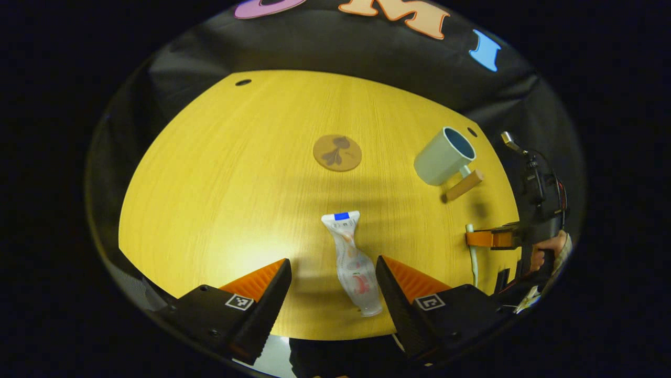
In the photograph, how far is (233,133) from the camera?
0.275 m

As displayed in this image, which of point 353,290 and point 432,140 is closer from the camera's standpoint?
point 353,290

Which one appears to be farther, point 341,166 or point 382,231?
point 341,166

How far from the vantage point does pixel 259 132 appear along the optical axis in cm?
28.7

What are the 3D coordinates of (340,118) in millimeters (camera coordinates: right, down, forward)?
(10, -192, 341)

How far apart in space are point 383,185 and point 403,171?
6.4 cm

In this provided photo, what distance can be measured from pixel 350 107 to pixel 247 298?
446 millimetres

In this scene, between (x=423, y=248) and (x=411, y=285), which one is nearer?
(x=411, y=285)

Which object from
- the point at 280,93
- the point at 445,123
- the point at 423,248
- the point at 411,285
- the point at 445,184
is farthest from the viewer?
the point at 445,123

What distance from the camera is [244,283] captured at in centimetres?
9.1

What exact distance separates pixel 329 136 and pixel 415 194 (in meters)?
0.205

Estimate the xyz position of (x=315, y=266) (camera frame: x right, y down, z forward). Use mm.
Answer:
(-26, 104, 197)

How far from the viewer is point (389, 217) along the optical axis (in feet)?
0.824

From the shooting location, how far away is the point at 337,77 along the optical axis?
17.74 inches

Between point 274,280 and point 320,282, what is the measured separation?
0.104 m

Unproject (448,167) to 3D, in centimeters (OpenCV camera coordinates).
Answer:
(18.8, -5.2, 23.1)

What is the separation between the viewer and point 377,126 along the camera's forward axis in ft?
1.155

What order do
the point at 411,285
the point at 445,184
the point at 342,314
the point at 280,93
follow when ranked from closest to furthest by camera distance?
the point at 411,285
the point at 342,314
the point at 445,184
the point at 280,93

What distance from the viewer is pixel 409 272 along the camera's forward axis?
114 mm

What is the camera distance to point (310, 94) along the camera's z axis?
0.375 m

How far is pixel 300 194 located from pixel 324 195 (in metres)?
0.036

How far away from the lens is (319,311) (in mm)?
167

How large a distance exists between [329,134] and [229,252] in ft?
0.956
